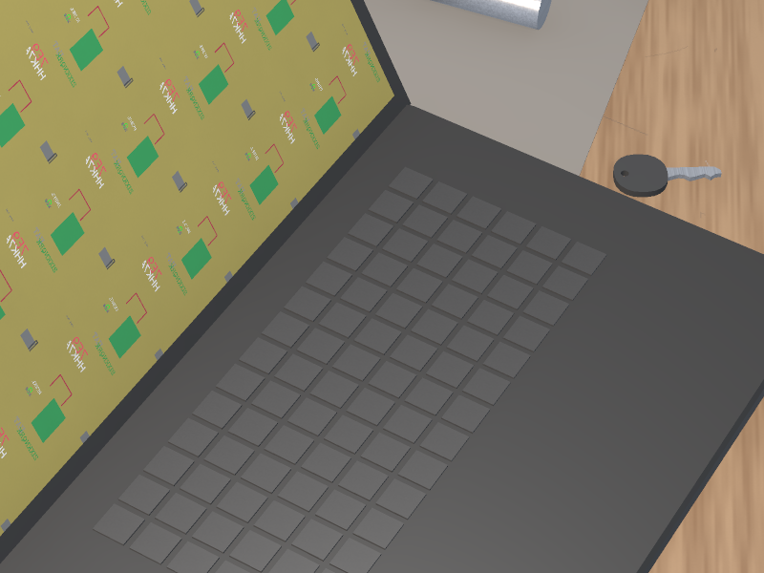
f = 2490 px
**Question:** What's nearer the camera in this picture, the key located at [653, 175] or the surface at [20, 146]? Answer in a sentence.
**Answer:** The surface at [20, 146] is closer.

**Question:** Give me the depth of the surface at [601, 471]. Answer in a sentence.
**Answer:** Its depth is about 1091 millimetres.

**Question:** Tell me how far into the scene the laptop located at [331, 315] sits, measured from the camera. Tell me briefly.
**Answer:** Close to 1148 millimetres.

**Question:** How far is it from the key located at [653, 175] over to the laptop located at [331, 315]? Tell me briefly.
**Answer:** Close to 192 millimetres.

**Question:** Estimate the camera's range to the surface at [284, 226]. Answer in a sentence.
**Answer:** Its depth is about 1180 millimetres.

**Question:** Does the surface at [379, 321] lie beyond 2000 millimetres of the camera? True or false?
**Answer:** False

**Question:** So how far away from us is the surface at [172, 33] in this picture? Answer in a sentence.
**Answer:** Its depth is about 1120 millimetres.

